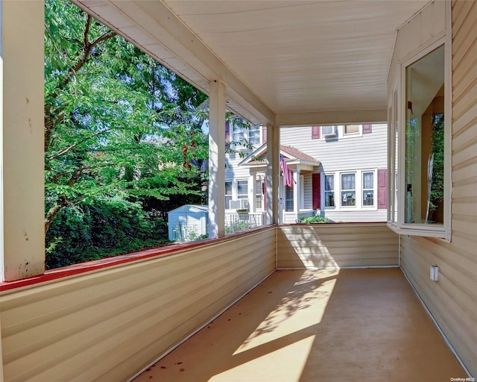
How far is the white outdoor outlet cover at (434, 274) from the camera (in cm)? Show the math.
Edges: (434, 265), (434, 281)
True size ~ 14.7 cm
Apparent size = 281 - 265 = 16 px
Focal length ~ 350 px
Distance from the camera = focal length * true size / apparent size = 350 * 14.7 / 16 = 321.6 cm
